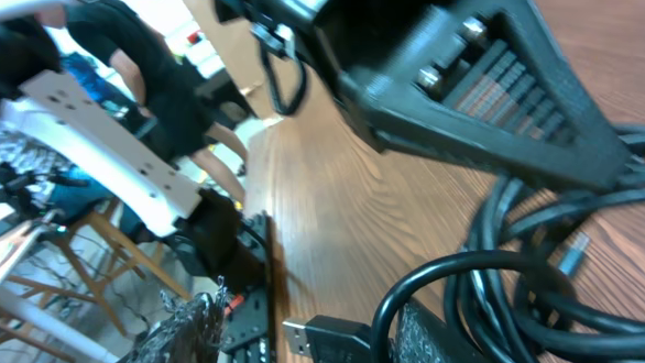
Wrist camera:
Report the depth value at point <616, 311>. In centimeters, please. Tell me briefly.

28.9 centimeters or so.

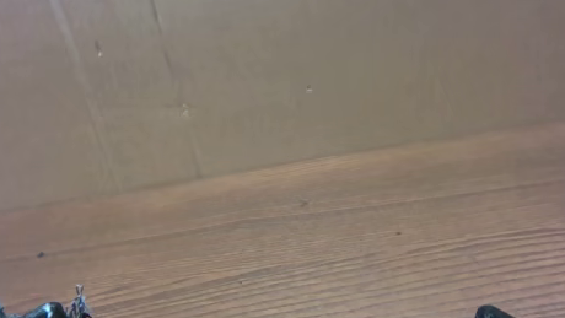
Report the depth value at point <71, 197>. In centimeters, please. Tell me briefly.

67.7 centimeters or so.

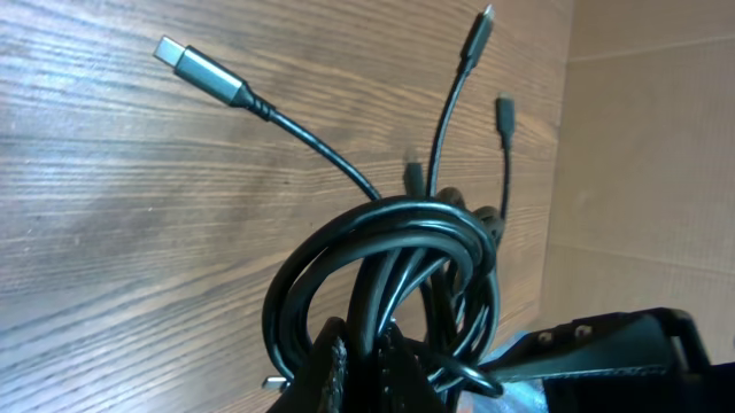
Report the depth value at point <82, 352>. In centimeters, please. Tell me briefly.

22.8 centimeters or so.

